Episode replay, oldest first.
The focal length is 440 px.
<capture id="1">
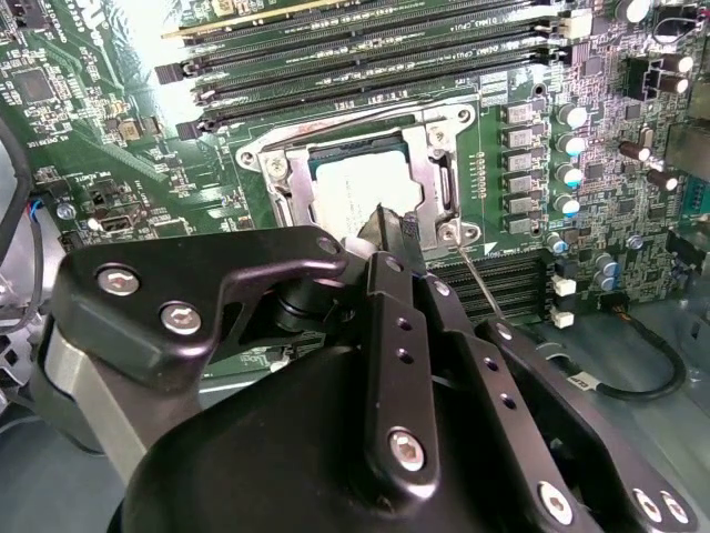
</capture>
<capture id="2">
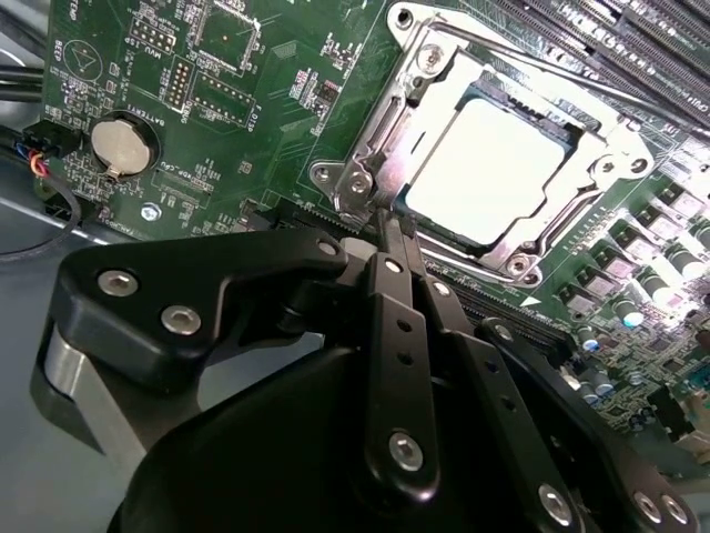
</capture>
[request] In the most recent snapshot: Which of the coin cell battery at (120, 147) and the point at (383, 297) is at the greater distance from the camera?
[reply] the coin cell battery at (120, 147)
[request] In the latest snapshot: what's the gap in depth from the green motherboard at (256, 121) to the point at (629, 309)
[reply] around 3.0 centimeters
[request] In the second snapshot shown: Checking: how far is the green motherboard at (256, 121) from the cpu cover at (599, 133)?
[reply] around 11.4 centimeters
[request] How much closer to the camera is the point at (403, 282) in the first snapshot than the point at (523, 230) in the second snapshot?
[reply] 4.5 centimeters
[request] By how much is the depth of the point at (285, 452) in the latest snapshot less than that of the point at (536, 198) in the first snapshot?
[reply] 14.0 centimeters
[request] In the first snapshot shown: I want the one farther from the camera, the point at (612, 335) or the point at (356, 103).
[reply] the point at (612, 335)
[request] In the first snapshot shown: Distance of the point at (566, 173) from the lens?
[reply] around 19.1 centimeters
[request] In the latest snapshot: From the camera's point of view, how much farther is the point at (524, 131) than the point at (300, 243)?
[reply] around 2.8 centimeters
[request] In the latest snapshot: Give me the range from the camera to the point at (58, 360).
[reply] around 7.1 centimeters
